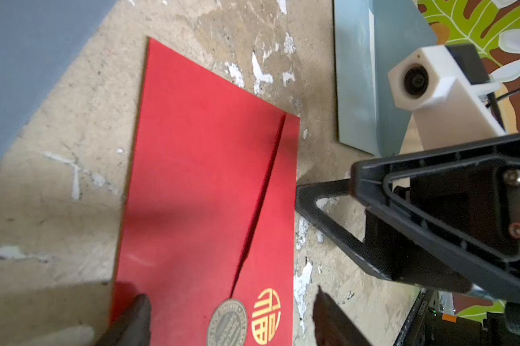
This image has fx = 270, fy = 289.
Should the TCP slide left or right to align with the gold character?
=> right
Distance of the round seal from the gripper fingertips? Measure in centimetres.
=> 3.8
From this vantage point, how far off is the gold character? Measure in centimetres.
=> 14.3
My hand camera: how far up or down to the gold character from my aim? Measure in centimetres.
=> 4.8 down
